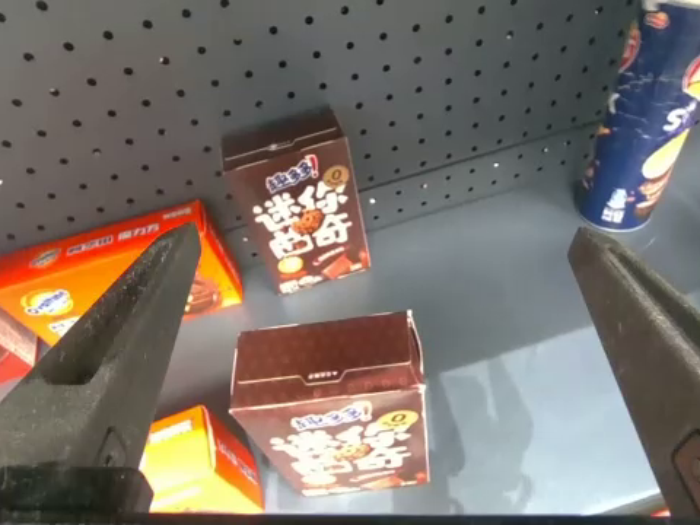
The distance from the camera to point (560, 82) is 41.7cm.
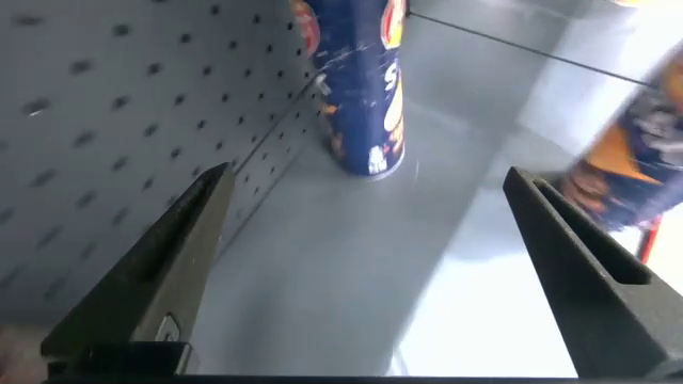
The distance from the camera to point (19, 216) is 16.9cm.
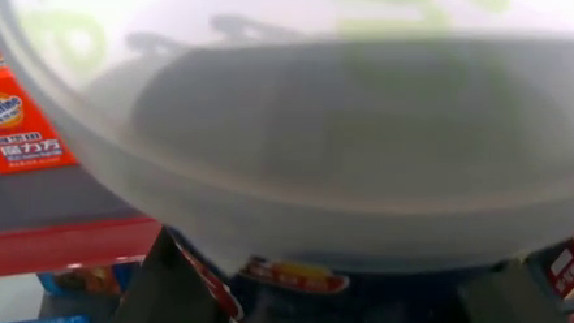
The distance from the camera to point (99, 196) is 36.5cm.
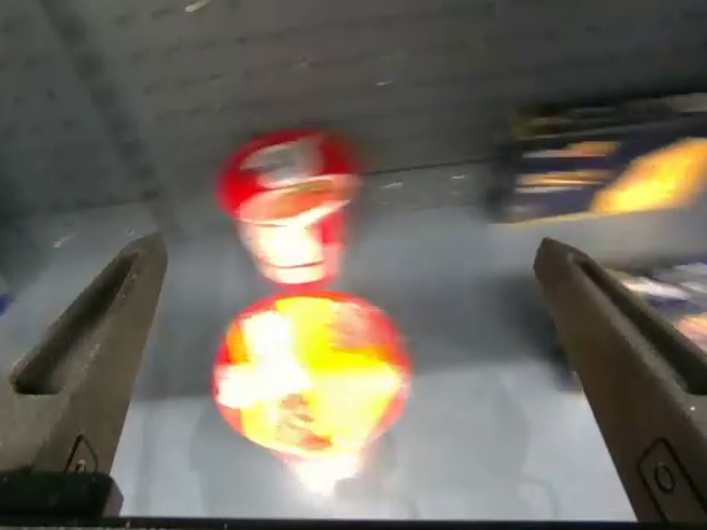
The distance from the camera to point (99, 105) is 36.5cm.
